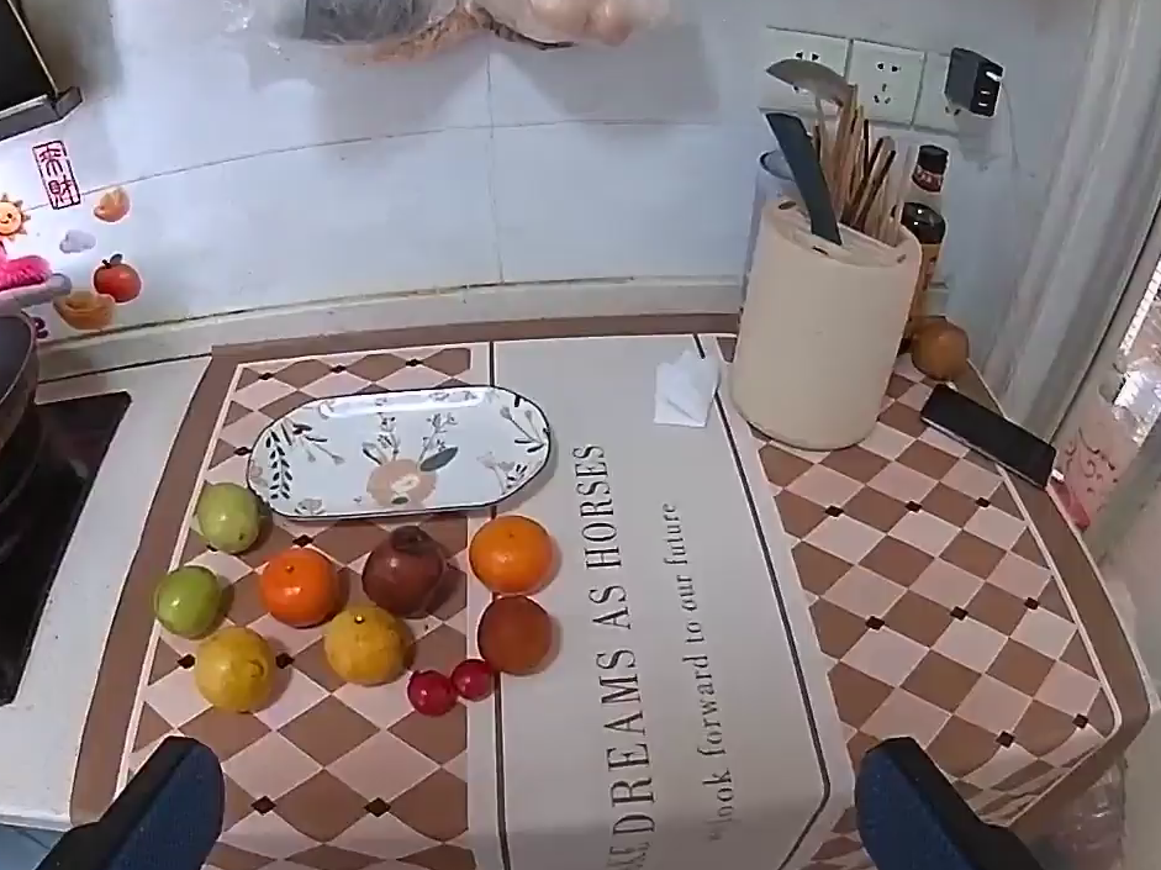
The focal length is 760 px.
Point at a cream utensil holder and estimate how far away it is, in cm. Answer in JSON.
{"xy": [822, 307], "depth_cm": 60.1}
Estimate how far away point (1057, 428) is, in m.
0.775
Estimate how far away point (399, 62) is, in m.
0.622
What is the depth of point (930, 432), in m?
0.730
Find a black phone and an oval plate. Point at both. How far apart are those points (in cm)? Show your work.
Black phone: at (1020, 452), depth ≈ 69.7 cm
Oval plate: at (410, 452), depth ≈ 70.9 cm
Offset in the image plane ≈ 63.7 cm
Depth offset = 70.9 - 69.7 = 1.2 cm
Distance = √(offset in the image plane² + depth offset²) = √(63.7² + 1.2²) = 63.7 cm
